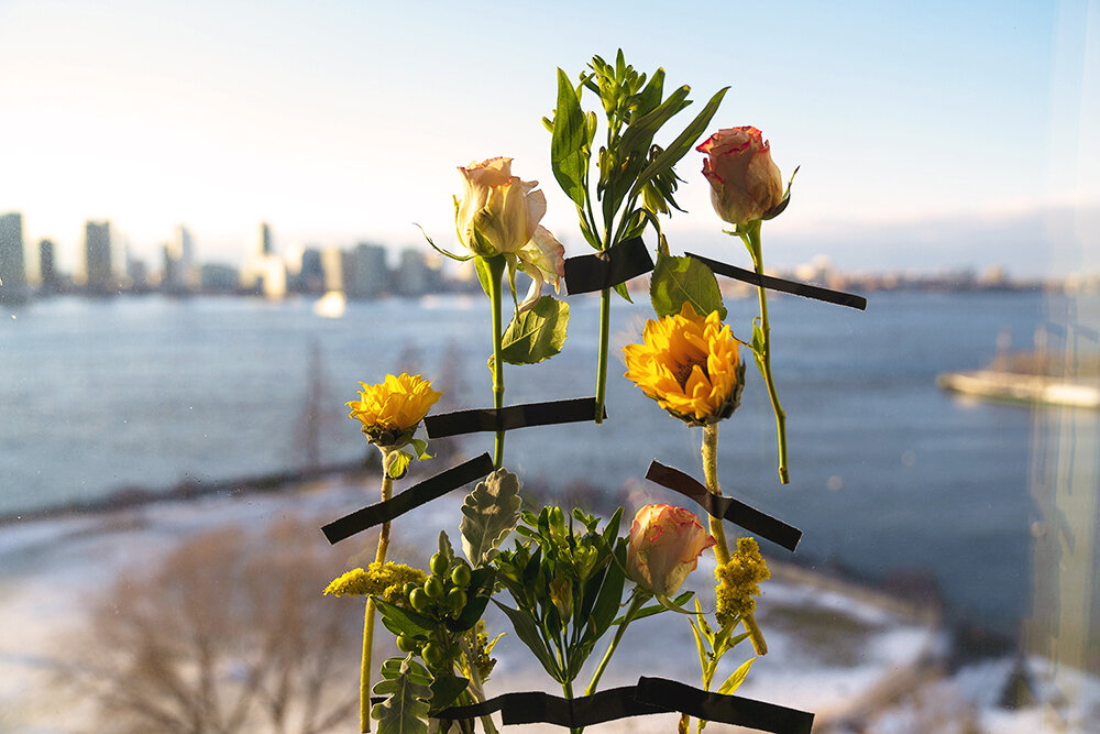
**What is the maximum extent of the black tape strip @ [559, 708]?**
approx. 12 cm

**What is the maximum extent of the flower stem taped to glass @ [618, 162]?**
approx. 20 cm

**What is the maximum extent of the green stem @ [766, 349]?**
approx. 14 cm

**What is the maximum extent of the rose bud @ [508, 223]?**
approx. 8 cm

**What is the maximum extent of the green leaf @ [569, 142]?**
approx. 7 cm

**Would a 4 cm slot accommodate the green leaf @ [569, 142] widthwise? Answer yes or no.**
yes

